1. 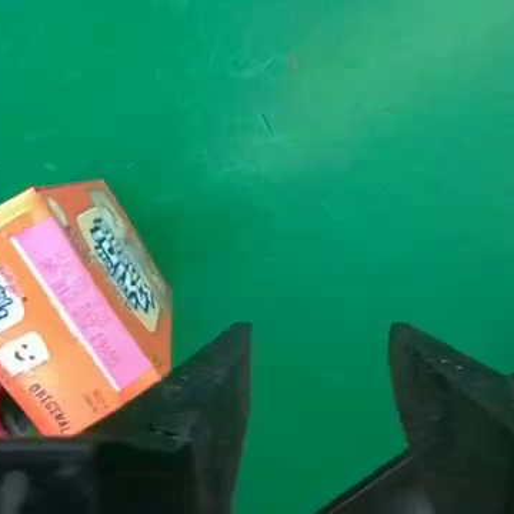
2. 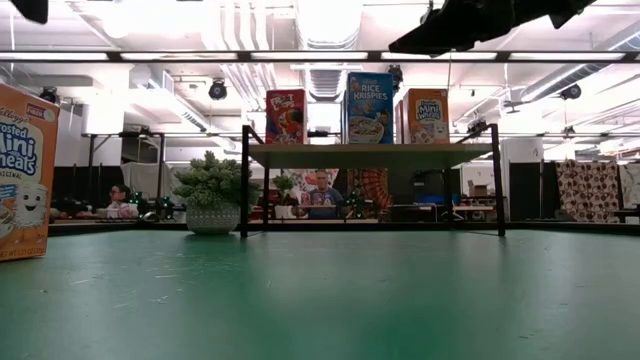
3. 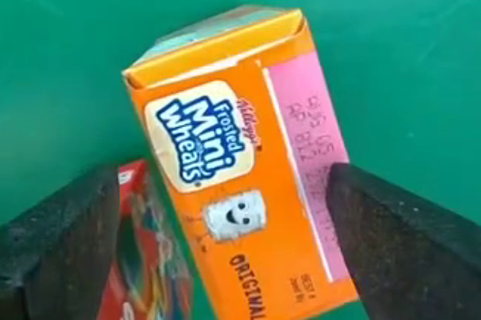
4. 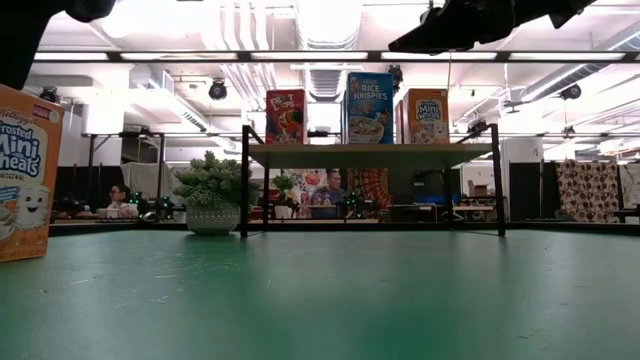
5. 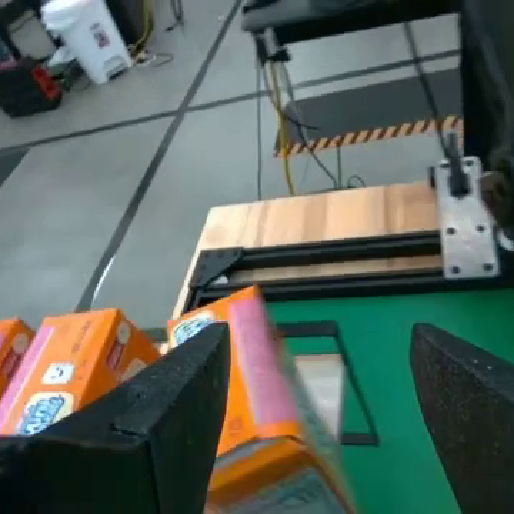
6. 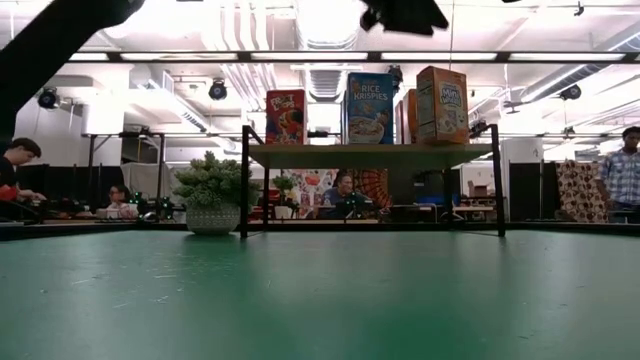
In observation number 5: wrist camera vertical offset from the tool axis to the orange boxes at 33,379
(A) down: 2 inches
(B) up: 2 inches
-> (A) down: 2 inches
